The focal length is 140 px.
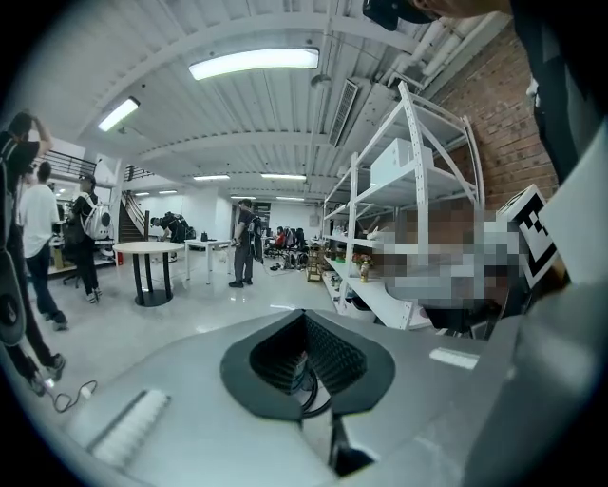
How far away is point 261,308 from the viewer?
177.8cm

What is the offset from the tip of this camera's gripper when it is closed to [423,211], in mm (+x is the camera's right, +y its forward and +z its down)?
(509, 399, -180)

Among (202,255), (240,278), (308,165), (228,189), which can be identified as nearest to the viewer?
(240,278)

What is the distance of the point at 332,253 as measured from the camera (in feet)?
8.437

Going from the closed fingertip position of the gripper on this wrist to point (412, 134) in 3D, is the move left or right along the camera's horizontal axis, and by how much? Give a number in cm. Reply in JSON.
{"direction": "right", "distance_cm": 54.1}

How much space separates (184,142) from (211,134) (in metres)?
0.724

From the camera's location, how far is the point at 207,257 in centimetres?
222.2

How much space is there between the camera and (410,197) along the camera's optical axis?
1049 millimetres

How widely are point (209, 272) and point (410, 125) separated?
308.7 cm

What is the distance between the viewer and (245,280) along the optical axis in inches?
100.63

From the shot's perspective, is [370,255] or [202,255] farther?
[202,255]

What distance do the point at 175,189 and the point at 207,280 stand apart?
4.990 metres

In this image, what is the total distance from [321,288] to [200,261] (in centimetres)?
347.2

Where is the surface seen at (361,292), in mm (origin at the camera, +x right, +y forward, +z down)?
(479, 1103, 428)

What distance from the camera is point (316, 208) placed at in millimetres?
5225

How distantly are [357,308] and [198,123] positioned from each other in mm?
3602

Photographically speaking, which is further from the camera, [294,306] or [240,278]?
[240,278]

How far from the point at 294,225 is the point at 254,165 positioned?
2.457 m

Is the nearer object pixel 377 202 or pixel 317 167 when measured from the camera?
pixel 377 202

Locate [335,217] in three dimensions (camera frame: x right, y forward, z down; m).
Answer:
(0.666, 2.902, -0.486)

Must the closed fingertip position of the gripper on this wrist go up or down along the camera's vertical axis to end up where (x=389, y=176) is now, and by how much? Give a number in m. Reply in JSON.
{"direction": "up", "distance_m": 0.459}

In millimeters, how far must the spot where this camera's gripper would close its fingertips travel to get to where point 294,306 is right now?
2024

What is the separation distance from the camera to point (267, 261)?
15.090 ft

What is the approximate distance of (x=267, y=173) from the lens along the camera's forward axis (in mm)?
3536

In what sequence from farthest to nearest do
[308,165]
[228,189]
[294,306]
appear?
1. [228,189]
2. [308,165]
3. [294,306]

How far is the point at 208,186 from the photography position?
4.670 m

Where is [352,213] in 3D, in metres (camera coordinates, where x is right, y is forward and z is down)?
(0.525, 1.467, -0.290)
